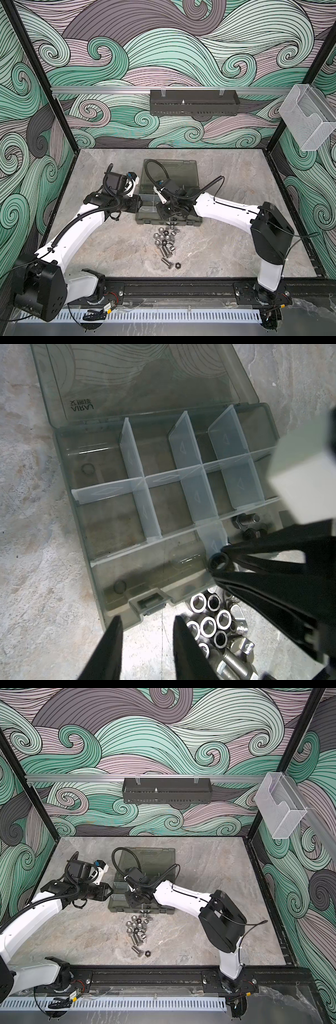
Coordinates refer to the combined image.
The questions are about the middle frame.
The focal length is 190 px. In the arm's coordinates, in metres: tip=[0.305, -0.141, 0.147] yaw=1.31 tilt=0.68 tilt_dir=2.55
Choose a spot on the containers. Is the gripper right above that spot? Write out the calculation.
Containers: at (112, 521)
Where the gripper would land: (115, 583)
Offset right in the image ≈ -0.005 m
Offset up in the image ≈ 0.070 m
Image right, in the arm's axes = (cos(yaw), sin(yaw)) = (cos(1.31), sin(1.31)) = (0.258, 0.966)
Image up, in the arm's axes = (-sin(yaw), cos(yaw)) = (-0.966, 0.258)
Move = offset right * image right + offset up * image up = -0.005 * (0.258, 0.966) + 0.070 * (-0.966, 0.258) = (-0.069, 0.013) m
New position = tip + move = (0.305, -0.141) + (-0.069, 0.013) = (0.236, -0.128) m
Length of the move = sqrt((-0.069)^2 + 0.013^2) = 0.070 m
Lined up (within 0.02 m)? 0.070 >= 0.02, so no
